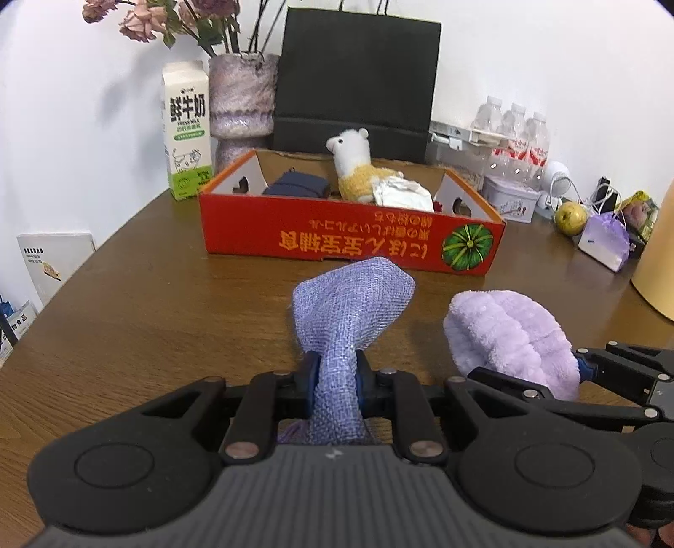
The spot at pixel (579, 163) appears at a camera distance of 57 cm.
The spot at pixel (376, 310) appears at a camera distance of 17 cm.
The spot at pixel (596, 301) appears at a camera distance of 32 cm.
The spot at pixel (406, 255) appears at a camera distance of 33 cm.
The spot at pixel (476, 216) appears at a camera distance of 37 cm.
